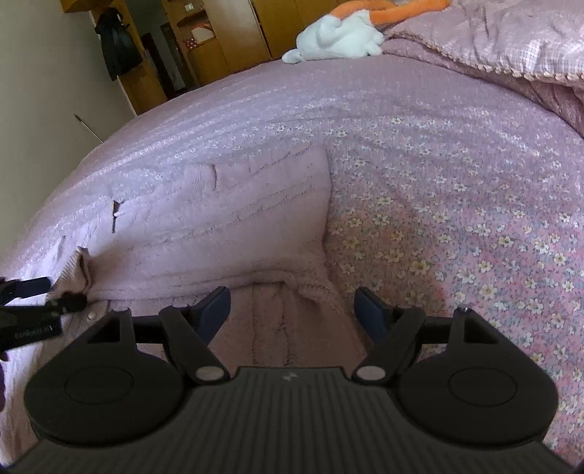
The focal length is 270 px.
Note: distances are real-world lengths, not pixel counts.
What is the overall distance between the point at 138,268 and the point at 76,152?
91.46 inches

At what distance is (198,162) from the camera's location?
14.80 inches

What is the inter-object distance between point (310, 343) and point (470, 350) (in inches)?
3.80

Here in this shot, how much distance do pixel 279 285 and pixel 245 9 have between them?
264.5 centimetres

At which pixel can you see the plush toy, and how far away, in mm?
[334,37], 718 mm

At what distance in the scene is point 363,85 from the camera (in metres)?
0.46

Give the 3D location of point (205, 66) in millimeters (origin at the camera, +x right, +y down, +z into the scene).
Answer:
(-851, -1592, 2243)

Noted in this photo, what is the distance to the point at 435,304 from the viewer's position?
13.2 cm

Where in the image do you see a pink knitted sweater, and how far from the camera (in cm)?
(234, 219), 24.3 cm

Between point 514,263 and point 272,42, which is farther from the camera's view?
point 272,42

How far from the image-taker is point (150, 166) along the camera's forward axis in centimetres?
44.9

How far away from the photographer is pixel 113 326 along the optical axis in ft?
0.24

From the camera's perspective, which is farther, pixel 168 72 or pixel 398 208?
pixel 168 72

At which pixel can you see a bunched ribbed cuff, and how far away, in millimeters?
[77, 272], 223 millimeters

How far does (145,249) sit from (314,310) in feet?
0.64

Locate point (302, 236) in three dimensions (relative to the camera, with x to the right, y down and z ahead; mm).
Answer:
(8, 6, 199)

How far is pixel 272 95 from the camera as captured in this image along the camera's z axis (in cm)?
56.1

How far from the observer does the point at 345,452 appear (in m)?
0.03

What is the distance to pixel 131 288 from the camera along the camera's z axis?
211 millimetres

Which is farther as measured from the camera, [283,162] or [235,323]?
[283,162]
